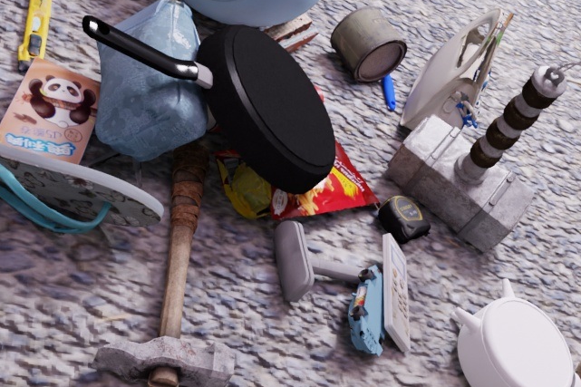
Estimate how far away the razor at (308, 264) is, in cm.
91.9
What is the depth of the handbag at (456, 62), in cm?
118.5
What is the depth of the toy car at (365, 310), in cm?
89.9
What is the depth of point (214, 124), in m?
1.013
